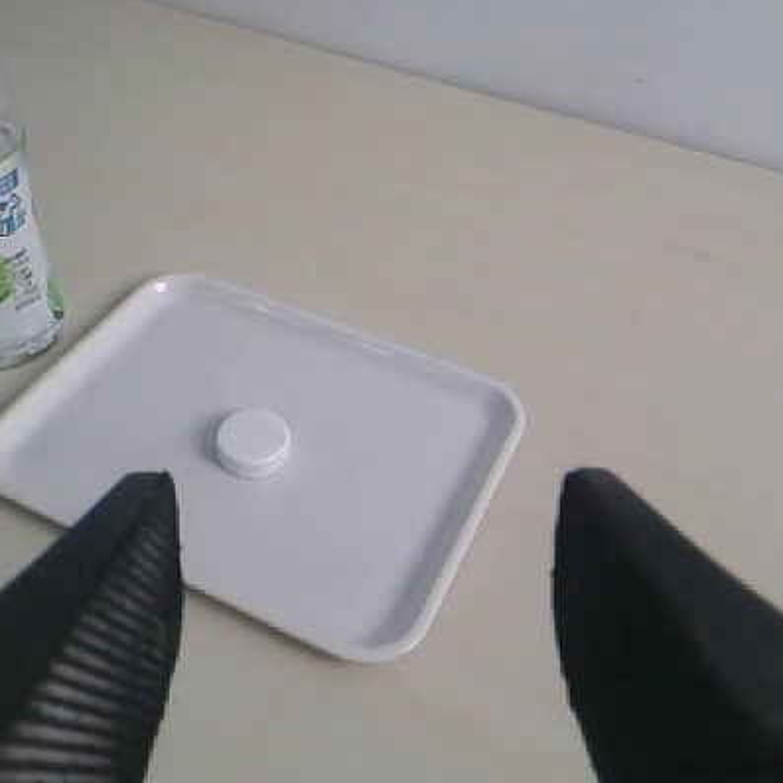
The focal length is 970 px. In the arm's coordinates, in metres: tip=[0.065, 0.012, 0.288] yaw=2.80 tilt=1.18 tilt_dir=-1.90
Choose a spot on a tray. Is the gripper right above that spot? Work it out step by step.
Tray: at (403, 527)
Where the gripper would land: below the picture
Error right in the picture ≈ 0.026 m
Error up in the picture ≈ 0.216 m
Picture right, in the arm's axes = (cos(yaw), sin(yaw)) = (cos(2.80), sin(2.80)) = (-0.942, 0.335)
Picture up, in the arm's axes = (-sin(yaw), cos(yaw)) = (-0.335, -0.942)
Move = error right · picture right + error up · picture up = 0.026 · (-0.942, 0.335) + 0.216 · (-0.335, -0.942) = (-0.097, -0.195) m
Target = tip + move = (0.065, 0.012) + (-0.097, -0.195) = (-0.032, -0.183) m
Length of the move = √((-0.097)² + (-0.195)²) = 0.218 m
Lined up (within 0.02 m)? 0.218 ≥ 0.02, so no
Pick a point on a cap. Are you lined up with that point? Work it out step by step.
Cap: at (255, 442)
Where the gripper would land: below the picture
Error right in the picture ≈ -0.054 m
Error up in the picture ≈ 0.259 m
Picture right, in the arm's axes = (cos(yaw), sin(yaw)) = (cos(2.80), sin(2.80)) = (-0.942, 0.335)
Picture up, in the arm's axes = (-sin(yaw), cos(yaw)) = (-0.335, -0.942)
Move = error right · picture right + error up · picture up = -0.054 · (-0.942, 0.335) + 0.259 · (-0.335, -0.942) = (-0.036, -0.262) m
Target = tip + move = (0.065, 0.012) + (-0.036, -0.262) = (0.029, -0.250) m
Length of the move = √((-0.036)² + (-0.262)²) = 0.264 m
Lined up (within 0.02 m)? 0.264 ≥ 0.02, so no
